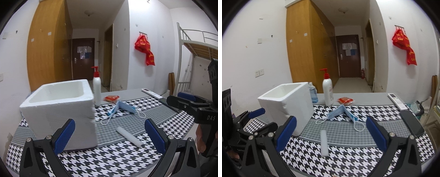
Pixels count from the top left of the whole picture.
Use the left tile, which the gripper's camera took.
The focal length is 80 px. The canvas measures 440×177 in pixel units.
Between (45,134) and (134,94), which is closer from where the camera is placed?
(45,134)

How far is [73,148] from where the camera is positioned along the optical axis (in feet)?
0.61

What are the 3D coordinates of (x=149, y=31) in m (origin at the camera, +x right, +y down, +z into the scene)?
(0.815, -1.278, 1.201)

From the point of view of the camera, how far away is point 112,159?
175mm

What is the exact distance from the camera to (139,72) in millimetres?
1484

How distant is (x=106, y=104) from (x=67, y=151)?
0.31 metres

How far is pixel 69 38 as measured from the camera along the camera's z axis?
2162 millimetres

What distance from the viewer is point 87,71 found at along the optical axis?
11.927 ft

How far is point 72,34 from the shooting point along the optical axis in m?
2.67

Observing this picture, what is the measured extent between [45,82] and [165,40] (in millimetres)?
2684

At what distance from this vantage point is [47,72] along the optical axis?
105.8cm

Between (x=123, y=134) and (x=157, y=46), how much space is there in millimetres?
1912

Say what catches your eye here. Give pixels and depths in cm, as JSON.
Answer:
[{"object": "white foam box", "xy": [59, 112], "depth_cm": 13.4}, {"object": "small red packet", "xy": [111, 98], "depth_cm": 47.0}, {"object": "blue face mask", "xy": [127, 107], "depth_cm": 37.8}, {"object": "white foam roll", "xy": [129, 136], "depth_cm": 23.8}, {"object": "houndstooth mat", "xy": [109, 160], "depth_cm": 17.1}]

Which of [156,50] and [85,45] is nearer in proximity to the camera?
[156,50]

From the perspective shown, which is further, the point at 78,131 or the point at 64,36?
the point at 64,36

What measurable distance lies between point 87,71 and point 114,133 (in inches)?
146.60

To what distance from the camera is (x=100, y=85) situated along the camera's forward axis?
1.298 feet

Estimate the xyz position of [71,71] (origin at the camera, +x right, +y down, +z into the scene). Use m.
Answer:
(-1.651, -1.033, 3.302)
